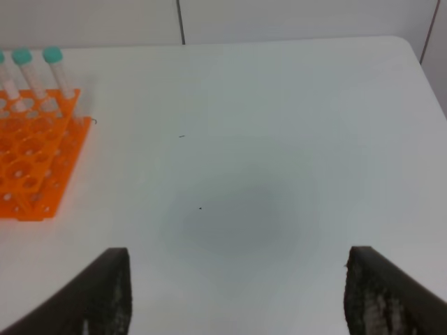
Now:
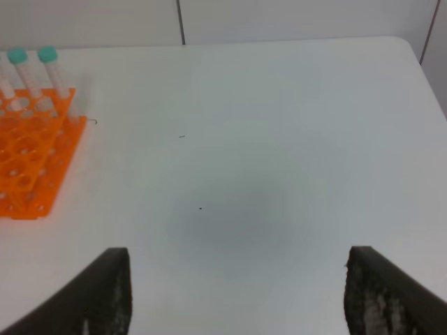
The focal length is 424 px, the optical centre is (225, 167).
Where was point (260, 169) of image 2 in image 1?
[266, 170]
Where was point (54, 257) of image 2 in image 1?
[60, 259]
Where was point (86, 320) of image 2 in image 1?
on the gripper
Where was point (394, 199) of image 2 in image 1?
[402, 199]
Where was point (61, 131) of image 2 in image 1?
[66, 132]
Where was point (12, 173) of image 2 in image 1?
[17, 174]
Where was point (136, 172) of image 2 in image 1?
[141, 172]
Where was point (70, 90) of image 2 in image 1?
[75, 91]
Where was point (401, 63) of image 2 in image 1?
[407, 62]
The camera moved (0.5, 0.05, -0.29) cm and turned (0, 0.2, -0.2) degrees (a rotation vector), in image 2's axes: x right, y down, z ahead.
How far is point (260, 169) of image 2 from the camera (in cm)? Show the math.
Match in image 1: (266, 170)
Lens distortion: small
With the camera's turn undone = (266, 170) rotated by (0, -0.2, 0.2) degrees = (264, 170)
Shift in x = 264 - 260 = 4 px, too small to triangulate
Depth by eye: about 48.8 cm
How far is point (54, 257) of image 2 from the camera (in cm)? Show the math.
Match in image 1: (60, 259)
Lens distortion: small
With the camera's turn undone = (60, 259) rotated by (0, -0.2, 0.2) degrees = (58, 259)
Shift in x = 58 - 54 = 4 px, too small to triangulate
Depth by eye: about 42.1 cm
